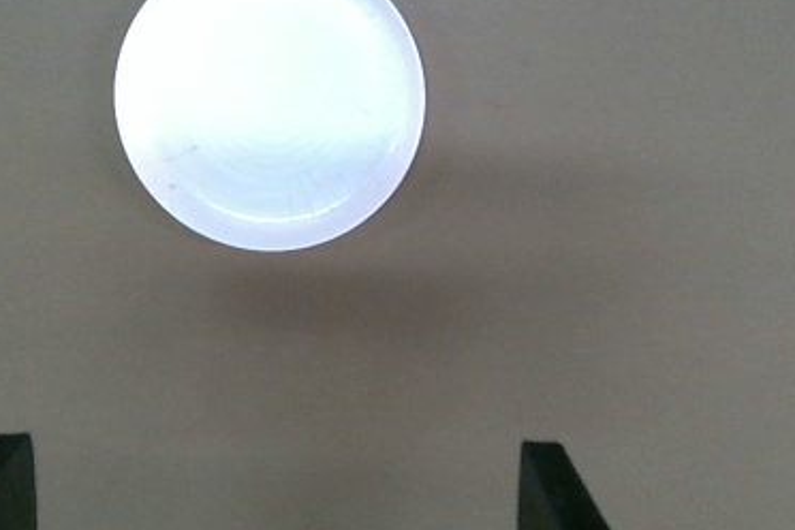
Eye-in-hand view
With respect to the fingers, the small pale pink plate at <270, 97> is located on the left.
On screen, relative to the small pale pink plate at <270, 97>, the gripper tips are lower.
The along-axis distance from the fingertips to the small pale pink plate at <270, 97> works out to 13.9 inches.
